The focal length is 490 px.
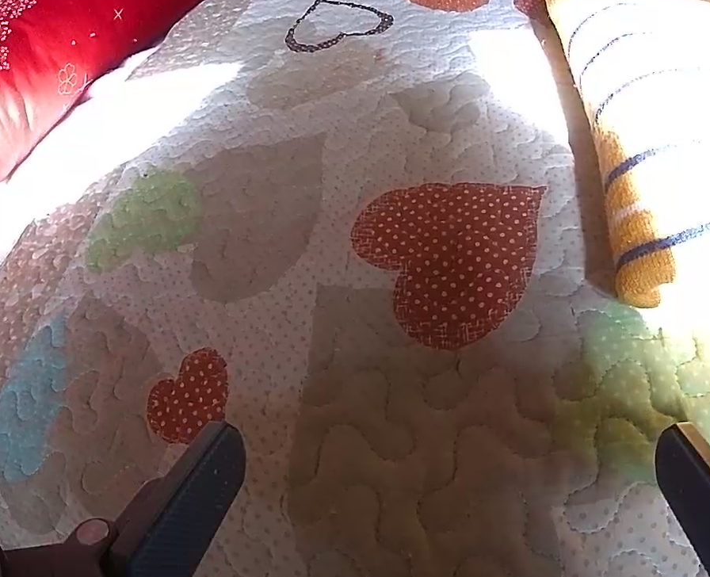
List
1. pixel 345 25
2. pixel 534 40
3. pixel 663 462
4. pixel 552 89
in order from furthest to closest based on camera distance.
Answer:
1. pixel 345 25
2. pixel 534 40
3. pixel 552 89
4. pixel 663 462

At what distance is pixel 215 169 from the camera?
0.983ft

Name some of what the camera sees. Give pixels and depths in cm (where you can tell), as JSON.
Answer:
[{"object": "heart-patterned quilt", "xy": [377, 506], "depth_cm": 14.7}, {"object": "red duvet", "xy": [20, 54]}]

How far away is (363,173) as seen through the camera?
260mm

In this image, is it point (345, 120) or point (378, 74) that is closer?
point (345, 120)

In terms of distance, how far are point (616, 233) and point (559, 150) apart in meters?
0.091

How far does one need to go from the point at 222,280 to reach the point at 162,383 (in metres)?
0.059

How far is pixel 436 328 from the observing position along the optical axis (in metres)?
0.186

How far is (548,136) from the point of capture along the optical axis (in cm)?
24.4

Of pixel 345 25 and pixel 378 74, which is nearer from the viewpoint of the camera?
pixel 378 74

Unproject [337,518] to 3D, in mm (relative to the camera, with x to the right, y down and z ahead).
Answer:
(-8, 75, 147)

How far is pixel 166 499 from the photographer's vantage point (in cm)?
8.4

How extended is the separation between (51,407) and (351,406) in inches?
6.01

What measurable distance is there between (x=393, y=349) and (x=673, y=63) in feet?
0.606

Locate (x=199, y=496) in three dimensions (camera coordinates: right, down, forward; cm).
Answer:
(-3.4, 4.3, 9.3)

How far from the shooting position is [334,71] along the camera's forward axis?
1.152ft

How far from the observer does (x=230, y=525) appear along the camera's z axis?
152mm

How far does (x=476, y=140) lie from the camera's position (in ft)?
0.838
